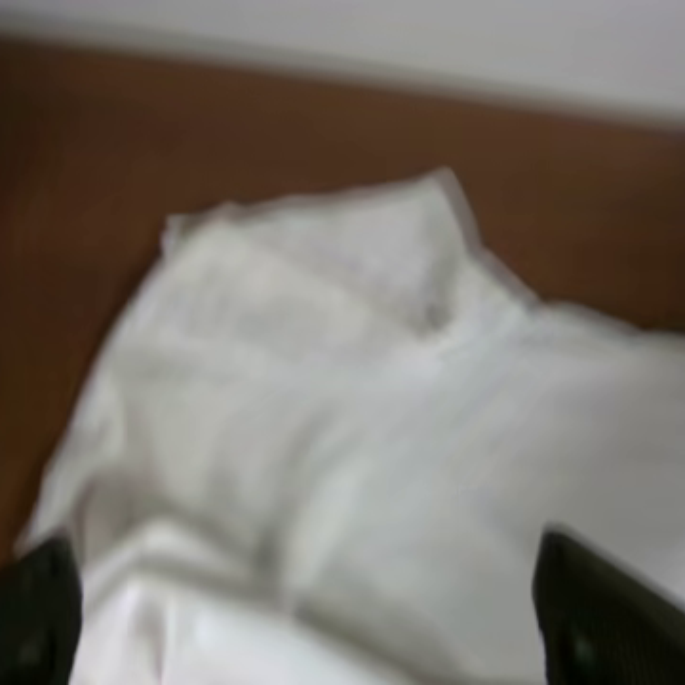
The white cloth at (354, 415) lies at roughly 33.3 centimetres from the camera.
Relative to the jaws, the side-to-side position of the white cloth at (354, 415) is 2.3 centimetres to the right.
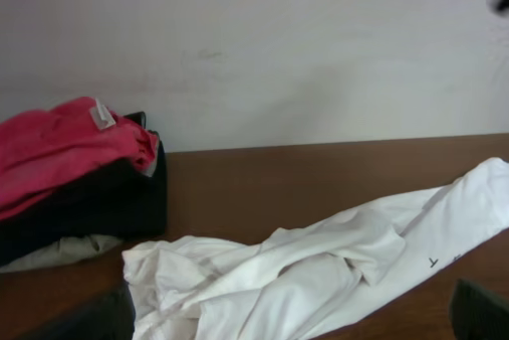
The dark garment at (110, 202) lies at roughly 38.0 centimetres from the camera.
Relative to the jaws, the side-to-side position of the white cloth at (73, 249) is 23.0 centimetres to the left.
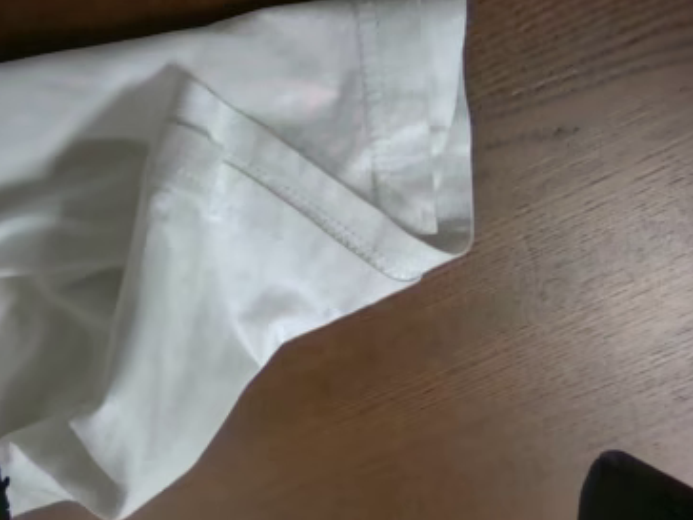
The white cloth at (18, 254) lies at roughly 23.6 centimetres from the camera.
Relative to the jaws, the side-to-side position of the white cloth is 10.6 centimetres to the left.
